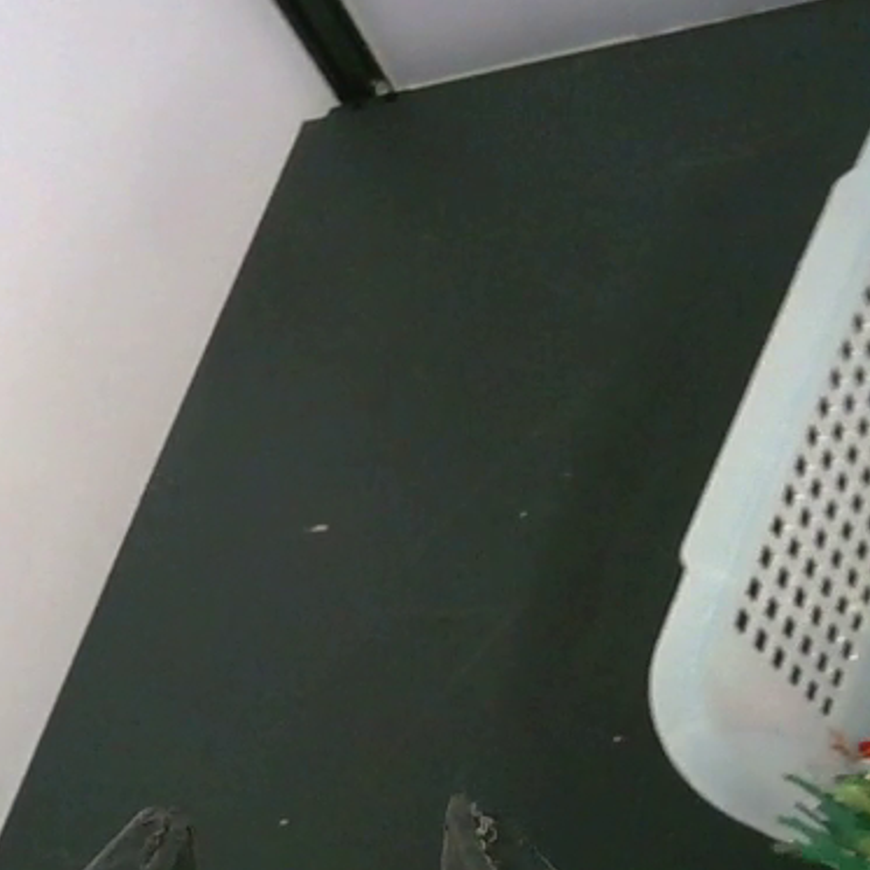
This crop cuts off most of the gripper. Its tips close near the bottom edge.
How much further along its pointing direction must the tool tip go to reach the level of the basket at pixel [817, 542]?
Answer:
193 millimeters
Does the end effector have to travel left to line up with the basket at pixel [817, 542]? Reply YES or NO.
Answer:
NO
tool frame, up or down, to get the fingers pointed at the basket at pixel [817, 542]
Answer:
down
